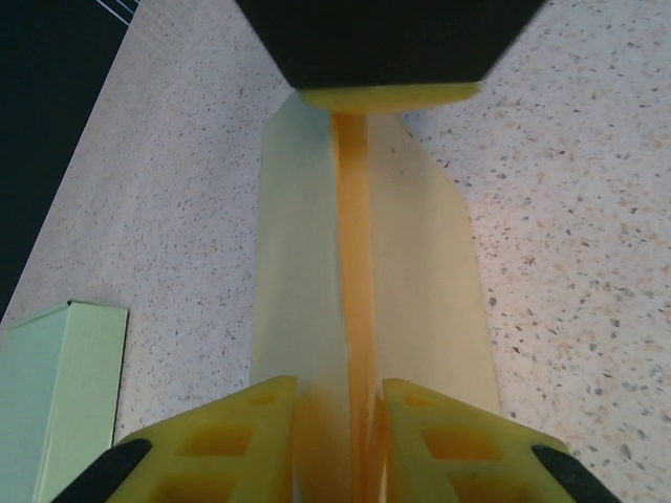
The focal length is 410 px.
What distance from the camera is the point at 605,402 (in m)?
0.150

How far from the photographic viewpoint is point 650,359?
147 millimetres

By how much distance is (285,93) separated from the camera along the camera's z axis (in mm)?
313

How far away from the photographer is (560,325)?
16.6cm

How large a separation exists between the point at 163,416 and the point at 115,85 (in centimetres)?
41.8

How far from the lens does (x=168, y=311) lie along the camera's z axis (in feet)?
0.990

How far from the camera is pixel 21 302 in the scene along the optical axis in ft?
1.447

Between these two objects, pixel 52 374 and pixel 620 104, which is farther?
pixel 52 374

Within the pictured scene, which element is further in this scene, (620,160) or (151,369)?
(151,369)

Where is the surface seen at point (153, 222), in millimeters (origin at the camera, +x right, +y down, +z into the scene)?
(-157, -24, 351)

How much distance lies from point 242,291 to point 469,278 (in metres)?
0.151

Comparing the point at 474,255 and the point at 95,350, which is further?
the point at 95,350

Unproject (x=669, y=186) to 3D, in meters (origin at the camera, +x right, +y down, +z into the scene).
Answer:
(0.133, -0.026, 0.161)

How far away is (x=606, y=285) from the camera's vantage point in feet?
0.530

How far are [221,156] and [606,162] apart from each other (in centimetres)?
26.3

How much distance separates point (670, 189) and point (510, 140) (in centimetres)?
7.0

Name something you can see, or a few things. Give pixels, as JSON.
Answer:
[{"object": "paper box", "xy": [419, 272]}]

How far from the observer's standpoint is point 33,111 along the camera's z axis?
461 millimetres
